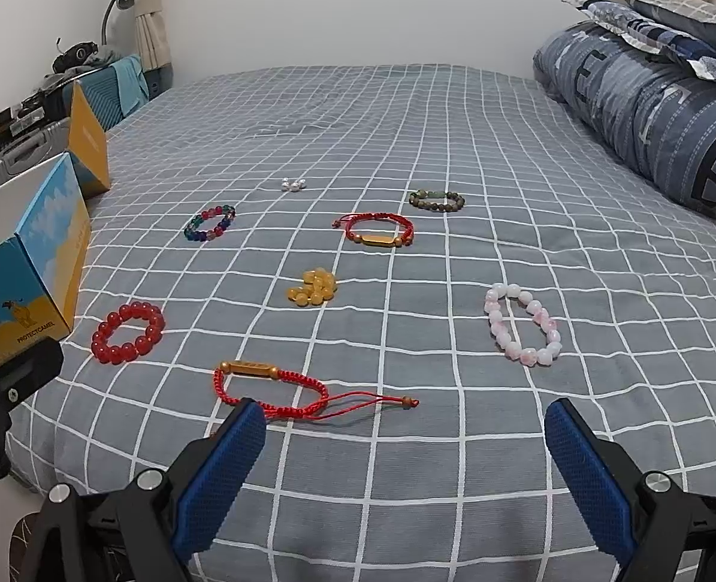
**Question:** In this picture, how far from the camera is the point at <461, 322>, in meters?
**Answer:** 0.267 m

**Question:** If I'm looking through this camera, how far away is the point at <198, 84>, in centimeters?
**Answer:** 115.6 cm

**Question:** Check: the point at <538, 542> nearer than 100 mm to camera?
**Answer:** no

